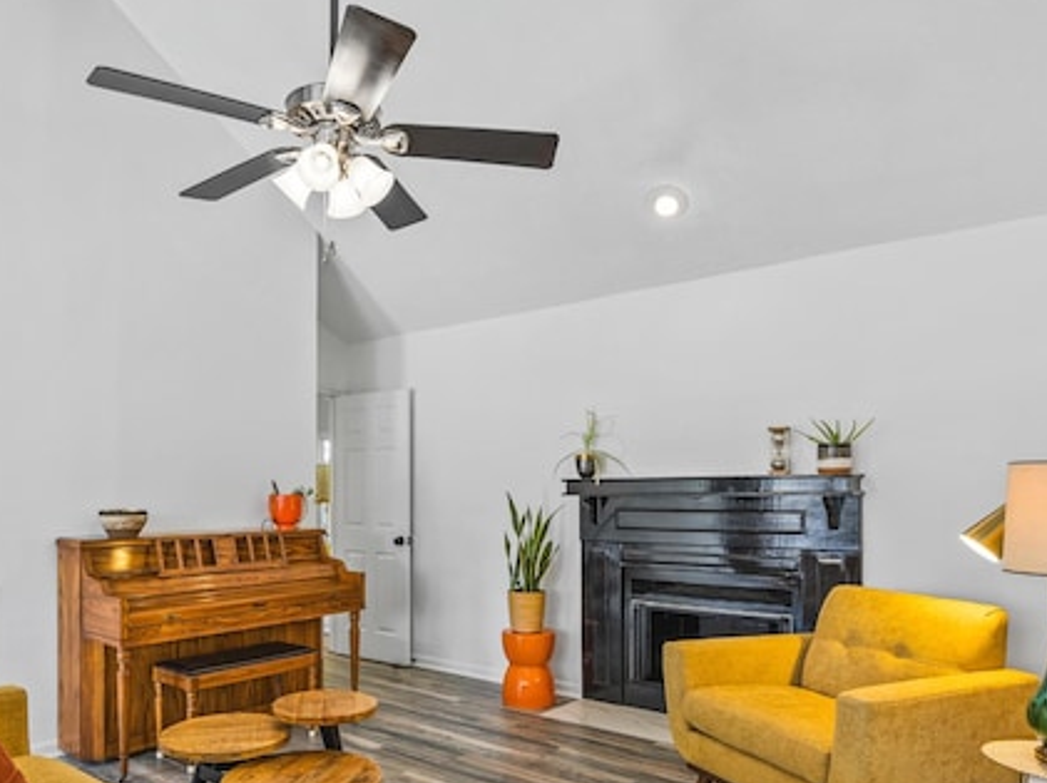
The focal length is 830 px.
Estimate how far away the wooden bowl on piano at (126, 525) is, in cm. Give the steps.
Edge pixels: (98, 520), (148, 520)
Physical size ≈ 23.6 cm
Apparent size = 148 - 98 = 50 px
Distance from the camera = focal length * physical size / apparent size = 830 * 23.6 / 50 = 391.8 cm
